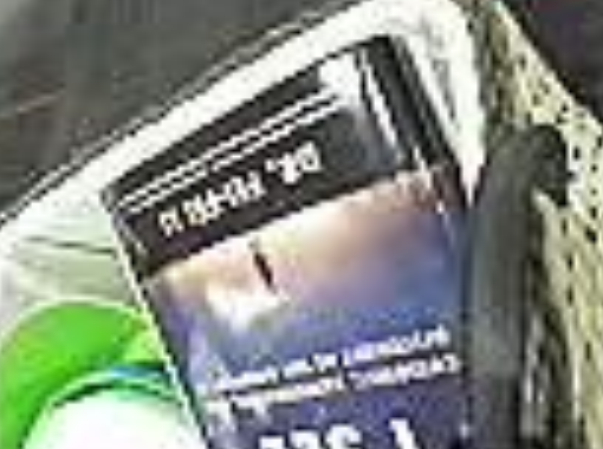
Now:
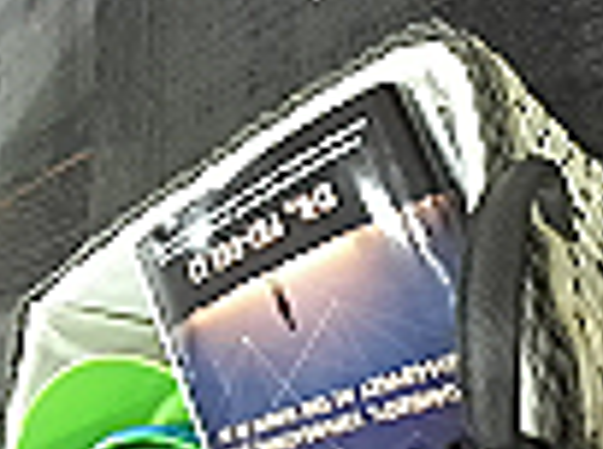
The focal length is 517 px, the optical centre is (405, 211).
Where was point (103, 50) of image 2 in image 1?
out of view
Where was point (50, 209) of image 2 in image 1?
[3, 150]
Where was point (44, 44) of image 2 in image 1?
out of view
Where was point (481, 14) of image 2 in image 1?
hidden
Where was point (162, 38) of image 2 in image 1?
out of view
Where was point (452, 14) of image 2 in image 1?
hidden
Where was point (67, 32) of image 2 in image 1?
out of view
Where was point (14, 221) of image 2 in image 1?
out of view
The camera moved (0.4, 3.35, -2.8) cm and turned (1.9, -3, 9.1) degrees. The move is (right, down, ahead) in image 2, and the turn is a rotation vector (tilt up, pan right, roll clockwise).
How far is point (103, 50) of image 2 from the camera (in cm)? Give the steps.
Same point in image 1: out of view, so can't triangulate
Depth by eye ≈ 80.6 cm
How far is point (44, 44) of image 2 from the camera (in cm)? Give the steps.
Same point in image 1: out of view, so can't triangulate
Depth by eye ≈ 97.0 cm
